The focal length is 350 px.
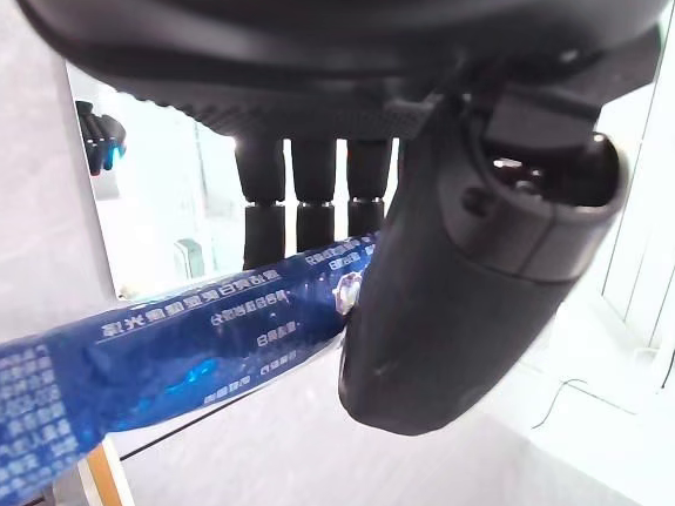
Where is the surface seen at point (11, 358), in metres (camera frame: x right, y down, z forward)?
(-0.062, 0.020, 0.068)

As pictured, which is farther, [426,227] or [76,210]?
[76,210]

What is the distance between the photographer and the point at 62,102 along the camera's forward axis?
322mm

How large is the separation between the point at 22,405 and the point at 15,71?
1.186 ft

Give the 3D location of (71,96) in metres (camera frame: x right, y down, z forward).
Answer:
(-0.238, -0.140, 0.325)

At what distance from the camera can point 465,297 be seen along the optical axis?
60 mm

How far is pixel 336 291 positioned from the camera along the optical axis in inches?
4.06

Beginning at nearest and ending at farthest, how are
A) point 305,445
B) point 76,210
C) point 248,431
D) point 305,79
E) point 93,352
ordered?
point 305,79 < point 93,352 < point 76,210 < point 248,431 < point 305,445

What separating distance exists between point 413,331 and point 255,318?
42mm

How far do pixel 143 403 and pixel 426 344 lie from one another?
58 mm

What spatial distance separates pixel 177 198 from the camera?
39.9 centimetres

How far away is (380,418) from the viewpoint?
0.270ft

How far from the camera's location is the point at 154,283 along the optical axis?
0.402m

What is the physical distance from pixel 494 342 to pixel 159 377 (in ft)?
0.224

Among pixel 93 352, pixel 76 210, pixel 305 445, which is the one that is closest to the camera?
pixel 93 352

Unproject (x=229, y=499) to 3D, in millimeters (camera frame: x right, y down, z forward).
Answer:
(-155, 356, 511)

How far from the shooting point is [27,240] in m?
0.329

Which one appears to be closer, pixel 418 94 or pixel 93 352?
pixel 418 94

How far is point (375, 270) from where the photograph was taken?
7.1 centimetres

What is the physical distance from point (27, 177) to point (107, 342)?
34.1 centimetres

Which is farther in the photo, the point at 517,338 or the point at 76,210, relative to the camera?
the point at 76,210

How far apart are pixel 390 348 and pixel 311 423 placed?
580mm

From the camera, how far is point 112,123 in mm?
343
